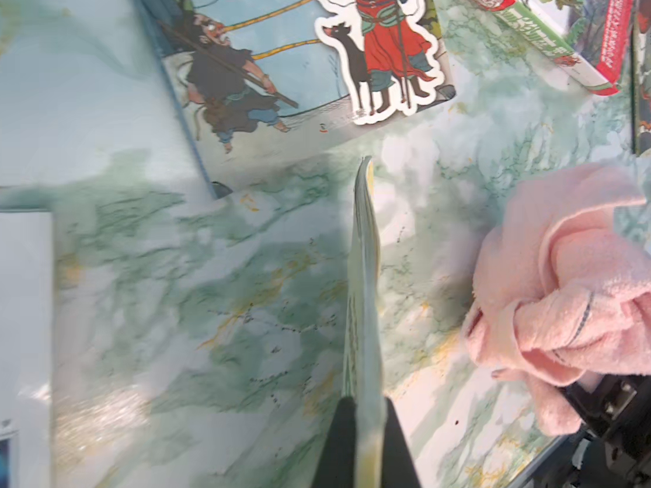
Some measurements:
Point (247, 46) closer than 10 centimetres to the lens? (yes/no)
no
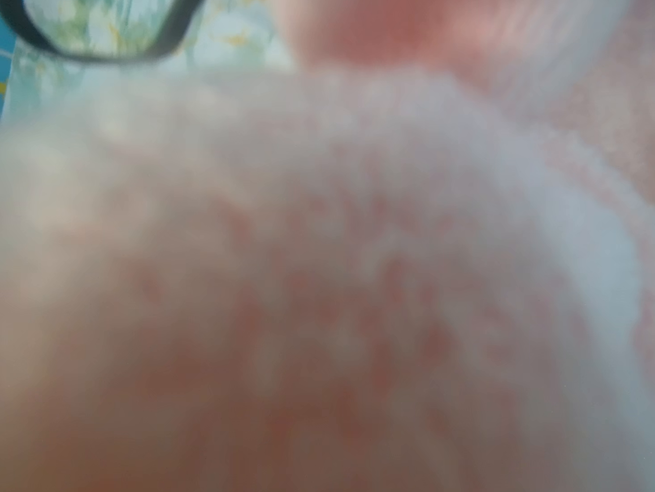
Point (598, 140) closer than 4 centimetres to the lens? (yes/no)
no
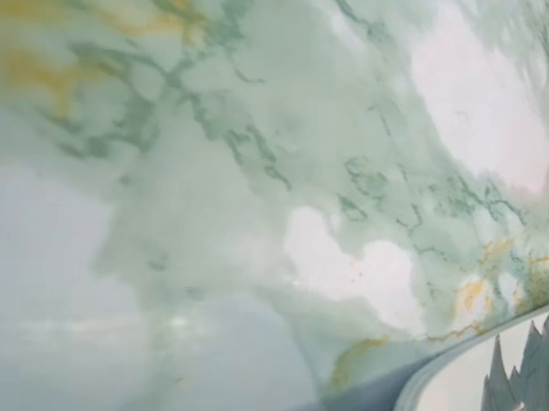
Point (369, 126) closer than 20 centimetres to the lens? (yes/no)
yes
